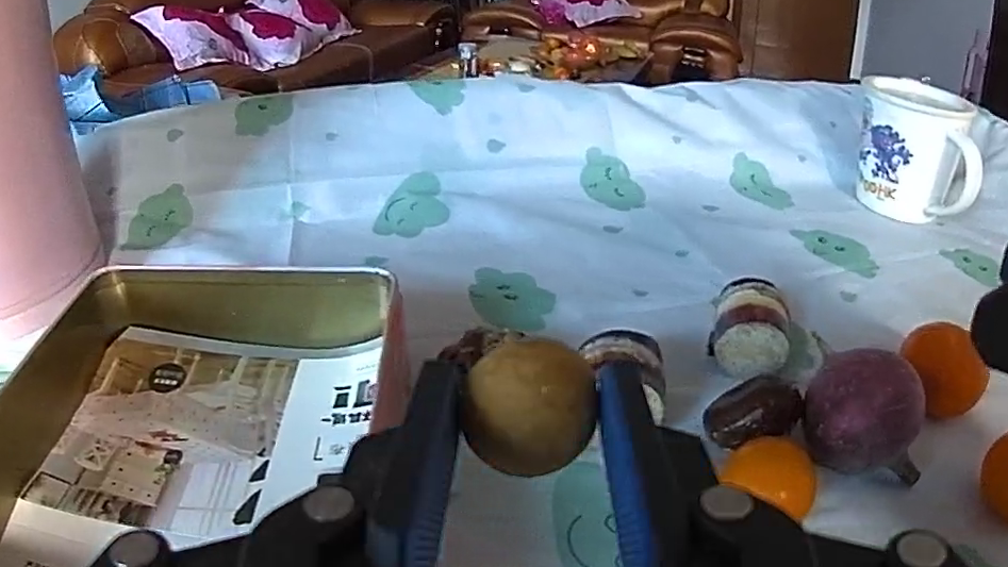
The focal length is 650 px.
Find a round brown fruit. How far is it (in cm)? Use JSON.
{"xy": [529, 406], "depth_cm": 10.9}
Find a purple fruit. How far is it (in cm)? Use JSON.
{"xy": [864, 410], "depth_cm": 20.3}
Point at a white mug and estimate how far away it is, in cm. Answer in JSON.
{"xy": [910, 154], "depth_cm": 42.3}
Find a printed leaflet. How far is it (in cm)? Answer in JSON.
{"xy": [144, 436], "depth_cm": 22.4}
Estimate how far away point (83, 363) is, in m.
0.239
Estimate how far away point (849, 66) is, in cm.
406.7
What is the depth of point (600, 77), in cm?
219.0
